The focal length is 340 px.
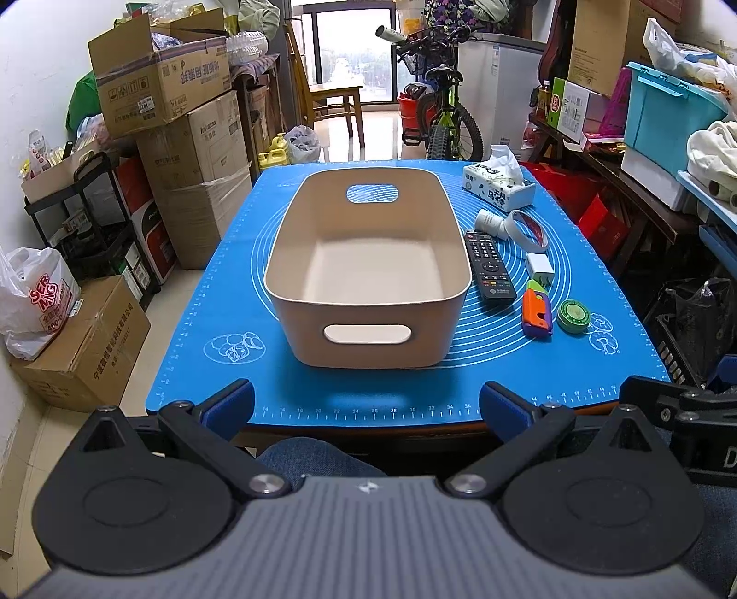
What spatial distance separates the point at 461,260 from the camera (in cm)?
35.5

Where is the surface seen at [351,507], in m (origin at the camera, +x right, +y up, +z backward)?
(-0.003, -0.036, -0.052)

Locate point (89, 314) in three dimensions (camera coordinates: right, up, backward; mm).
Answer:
(-847, -40, -786)

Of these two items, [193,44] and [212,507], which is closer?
[212,507]

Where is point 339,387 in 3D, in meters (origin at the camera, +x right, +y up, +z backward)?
(-0.033, -0.094, -0.368)

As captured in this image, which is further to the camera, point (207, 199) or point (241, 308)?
point (207, 199)

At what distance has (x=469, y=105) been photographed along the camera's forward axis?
1708 millimetres

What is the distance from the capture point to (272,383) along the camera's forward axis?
1.221 feet

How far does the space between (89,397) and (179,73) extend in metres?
0.99

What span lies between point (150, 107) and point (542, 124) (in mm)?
1457

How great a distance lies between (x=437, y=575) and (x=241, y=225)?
0.68m

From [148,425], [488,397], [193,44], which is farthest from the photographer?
[193,44]

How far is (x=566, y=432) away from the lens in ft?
0.25

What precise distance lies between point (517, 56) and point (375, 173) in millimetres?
1353

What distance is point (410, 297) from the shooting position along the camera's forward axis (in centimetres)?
46.2

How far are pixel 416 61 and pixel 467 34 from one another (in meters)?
0.29

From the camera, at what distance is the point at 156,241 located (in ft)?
3.78

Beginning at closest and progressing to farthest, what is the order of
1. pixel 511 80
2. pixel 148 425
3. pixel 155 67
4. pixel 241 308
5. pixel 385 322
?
pixel 148 425 → pixel 385 322 → pixel 241 308 → pixel 155 67 → pixel 511 80

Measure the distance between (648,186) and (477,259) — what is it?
74.4 centimetres

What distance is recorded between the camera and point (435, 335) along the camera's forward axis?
33.0cm

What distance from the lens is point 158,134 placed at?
87.6 cm

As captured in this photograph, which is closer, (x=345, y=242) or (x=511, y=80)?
(x=345, y=242)

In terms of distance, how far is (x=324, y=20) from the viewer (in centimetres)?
235.9
